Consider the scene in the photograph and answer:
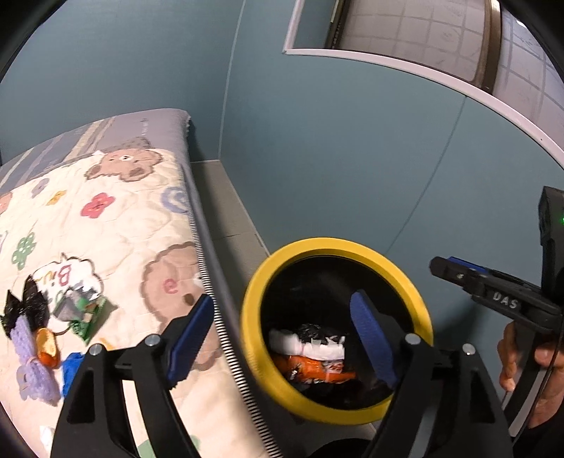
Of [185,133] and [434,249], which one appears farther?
[185,133]

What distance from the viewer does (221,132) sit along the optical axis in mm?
1488

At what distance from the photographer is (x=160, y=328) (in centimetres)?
21.0

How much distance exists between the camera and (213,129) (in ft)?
4.726

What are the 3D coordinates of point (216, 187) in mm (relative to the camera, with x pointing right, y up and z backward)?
(-428, 339, -1359)

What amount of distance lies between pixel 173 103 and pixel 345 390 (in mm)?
1732

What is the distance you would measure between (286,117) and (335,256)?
1.914 ft

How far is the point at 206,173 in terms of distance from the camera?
1.465 meters

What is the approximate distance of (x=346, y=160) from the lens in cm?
49.6

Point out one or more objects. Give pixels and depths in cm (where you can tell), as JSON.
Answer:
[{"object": "green packet", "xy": [87, 315]}, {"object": "quilt", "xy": [116, 217], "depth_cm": 31.3}]

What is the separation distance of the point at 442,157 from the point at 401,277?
0.225 metres

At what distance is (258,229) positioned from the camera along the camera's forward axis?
1.103 meters

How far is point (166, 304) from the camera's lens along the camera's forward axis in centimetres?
23.4

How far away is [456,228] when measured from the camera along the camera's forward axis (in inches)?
11.18

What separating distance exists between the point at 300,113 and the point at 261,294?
1.976ft

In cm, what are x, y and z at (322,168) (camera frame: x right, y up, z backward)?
(11.4, 20.0, -58.6)

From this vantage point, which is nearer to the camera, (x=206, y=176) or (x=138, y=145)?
(x=138, y=145)

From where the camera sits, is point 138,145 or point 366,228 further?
point 138,145
